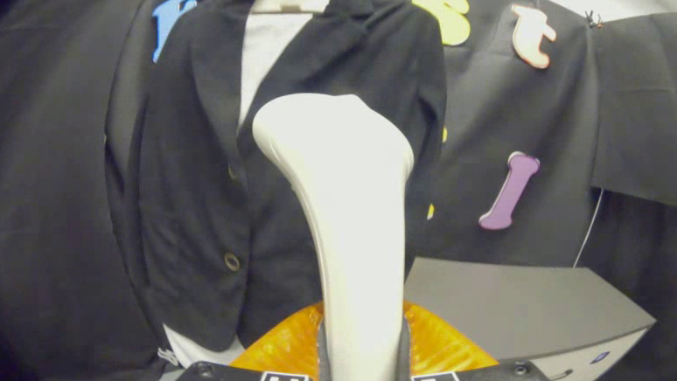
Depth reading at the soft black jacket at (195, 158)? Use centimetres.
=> 29.3 cm
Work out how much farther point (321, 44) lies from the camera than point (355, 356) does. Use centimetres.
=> 17.9 cm
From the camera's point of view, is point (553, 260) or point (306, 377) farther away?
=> point (553, 260)
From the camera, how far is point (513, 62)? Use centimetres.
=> 66.3 cm
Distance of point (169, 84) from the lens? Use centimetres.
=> 28.9 cm
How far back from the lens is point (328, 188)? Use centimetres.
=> 11.9 cm
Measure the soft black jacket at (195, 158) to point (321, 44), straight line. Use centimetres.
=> 20.3 cm
